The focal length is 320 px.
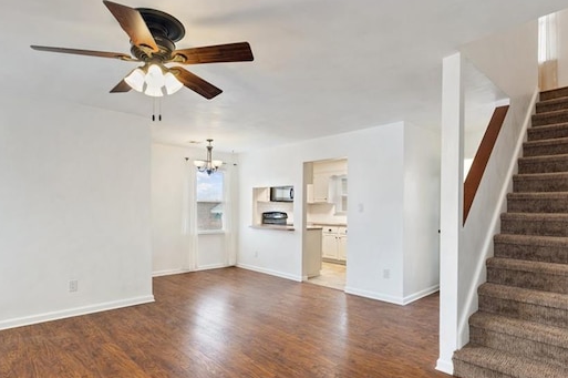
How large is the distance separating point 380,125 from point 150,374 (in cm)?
410

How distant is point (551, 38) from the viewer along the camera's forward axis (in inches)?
202

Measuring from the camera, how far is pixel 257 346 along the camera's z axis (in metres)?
2.90

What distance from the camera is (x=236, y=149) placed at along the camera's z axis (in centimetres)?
652

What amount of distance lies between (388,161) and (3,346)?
190 inches

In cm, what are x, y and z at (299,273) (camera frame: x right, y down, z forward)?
(26, 150, 571)

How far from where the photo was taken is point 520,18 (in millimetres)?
2241

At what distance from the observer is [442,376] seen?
2.47 metres

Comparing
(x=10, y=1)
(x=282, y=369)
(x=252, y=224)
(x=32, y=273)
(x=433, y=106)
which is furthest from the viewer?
(x=252, y=224)

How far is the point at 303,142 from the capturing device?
5.77 metres

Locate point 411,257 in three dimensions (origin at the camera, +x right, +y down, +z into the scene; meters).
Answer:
(1.76, 0.97, 4.62)

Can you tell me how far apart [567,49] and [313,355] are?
17.9ft

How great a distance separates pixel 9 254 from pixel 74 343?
4.08 feet

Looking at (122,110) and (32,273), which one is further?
(122,110)

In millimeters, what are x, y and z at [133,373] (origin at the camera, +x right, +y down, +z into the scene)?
(-1161, 1418, 2342)

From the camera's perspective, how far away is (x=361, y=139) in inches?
197

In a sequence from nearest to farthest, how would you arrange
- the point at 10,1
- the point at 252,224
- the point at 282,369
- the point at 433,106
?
the point at 10,1 < the point at 282,369 < the point at 433,106 < the point at 252,224

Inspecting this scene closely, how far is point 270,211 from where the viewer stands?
7043 millimetres

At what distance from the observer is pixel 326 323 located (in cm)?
359

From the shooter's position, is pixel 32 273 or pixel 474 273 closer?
pixel 474 273

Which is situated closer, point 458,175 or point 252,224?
point 458,175

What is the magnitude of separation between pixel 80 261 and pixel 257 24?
332 cm

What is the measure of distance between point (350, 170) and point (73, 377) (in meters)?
4.21
